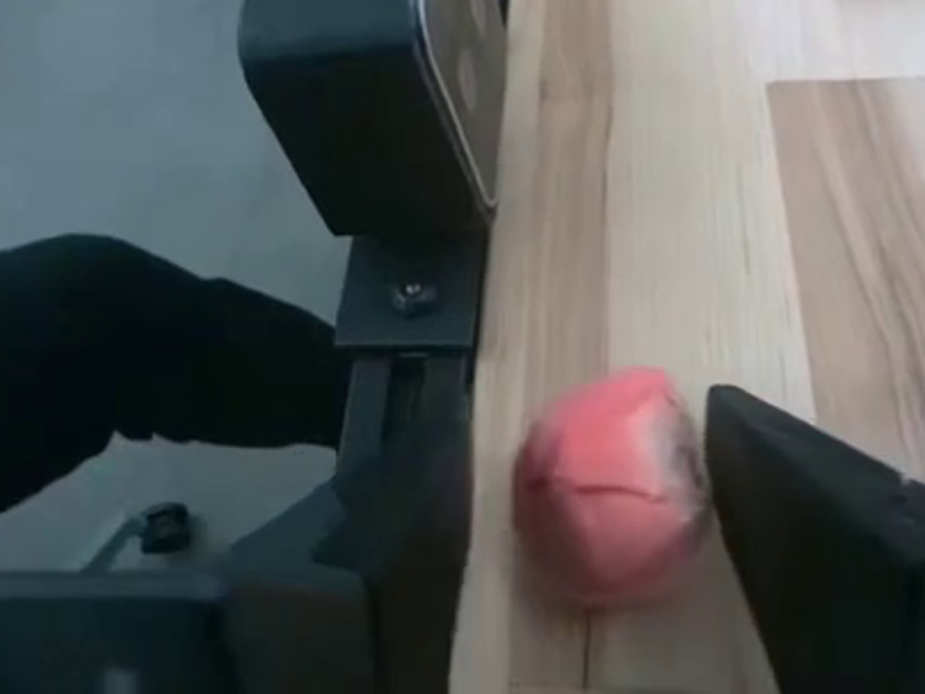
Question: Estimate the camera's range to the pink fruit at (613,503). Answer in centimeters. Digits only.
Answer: 9.6

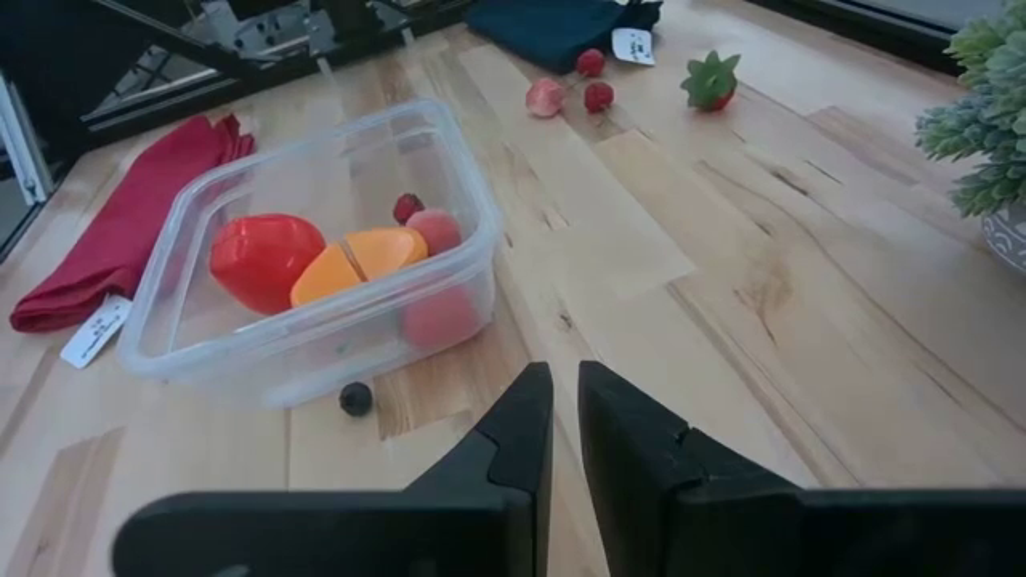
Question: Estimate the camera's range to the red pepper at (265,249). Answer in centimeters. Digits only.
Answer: 27.8

